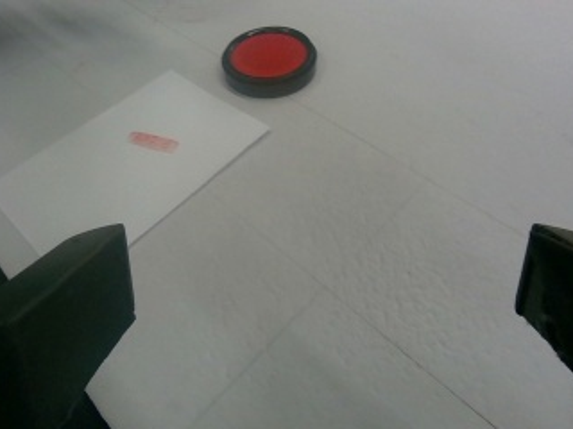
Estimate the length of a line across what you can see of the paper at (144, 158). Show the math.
Real size ≈ 14.6 cm
Edges: (26, 237), (226, 104)
Size in the image = sqrt((226 - 26)^2 + (237 - 104)^2) = 240 px
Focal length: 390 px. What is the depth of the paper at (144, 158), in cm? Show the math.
Depth = focal length * real size / size in the image = 390 * 14.6 / 240 = 23.7 cm
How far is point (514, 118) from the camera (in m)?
0.252
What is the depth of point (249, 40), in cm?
29.2
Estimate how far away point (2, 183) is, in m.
0.238
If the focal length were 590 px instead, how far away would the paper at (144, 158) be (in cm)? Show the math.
Depth = focal length * real size / size in the image = 590 * 14.6 / 240 = 35.9 cm
